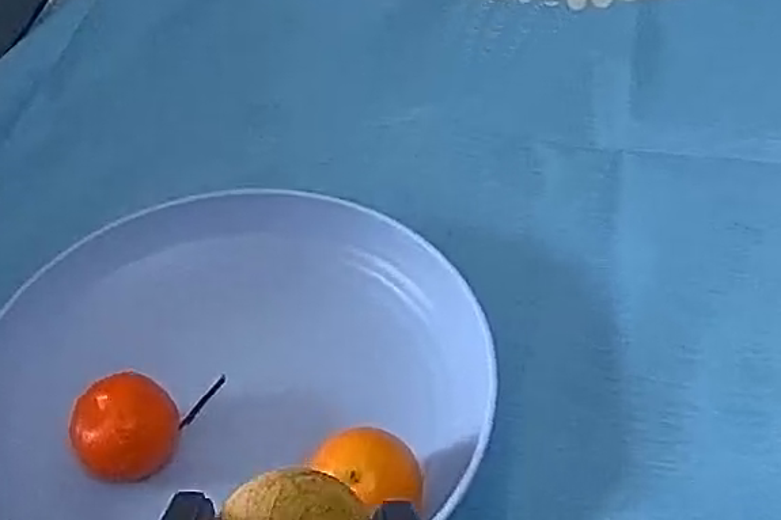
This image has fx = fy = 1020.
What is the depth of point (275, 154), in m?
0.468
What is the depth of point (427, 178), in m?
0.442
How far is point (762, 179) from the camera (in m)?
0.407
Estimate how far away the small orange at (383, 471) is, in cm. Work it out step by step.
True size ≈ 3.4 cm
Edge pixels: (331, 437), (421, 497)
Size in pixels = √((421 - 331)² + (497 - 437)²) = 108 px
Distance from the camera = focal length · true size / size in pixels = 1020 · 3.4 / 108 = 32.1 cm
